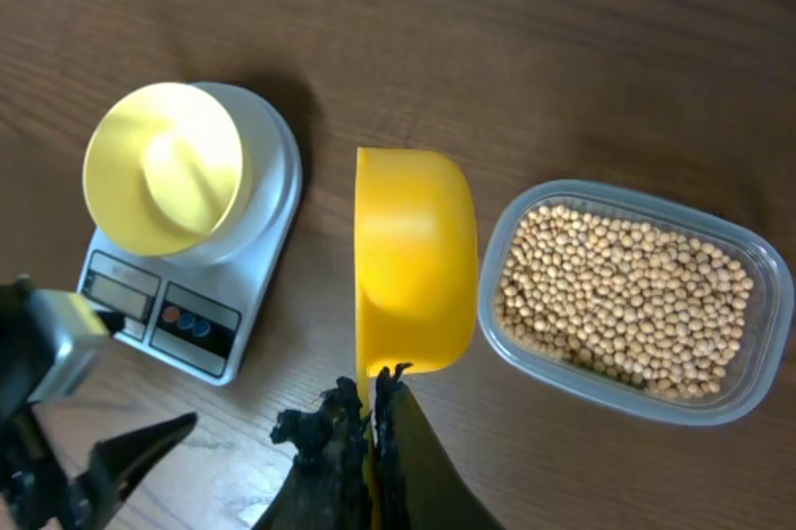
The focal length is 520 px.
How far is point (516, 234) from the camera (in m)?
0.324
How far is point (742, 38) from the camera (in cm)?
35.8
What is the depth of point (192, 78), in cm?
44.1
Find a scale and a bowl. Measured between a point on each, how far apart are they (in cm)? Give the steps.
Scale: at (187, 297), depth ~ 39.7 cm
Bowl: at (589, 197), depth ~ 30.7 cm
Gap across the image ~ 27.8 cm
Depth gap = 39.7 - 30.7 = 9.0 cm
Straight-line distance = sqrt(gap across the image**2 + depth gap**2) = sqrt(27.8**2 + 9.0**2) = 29.2 cm
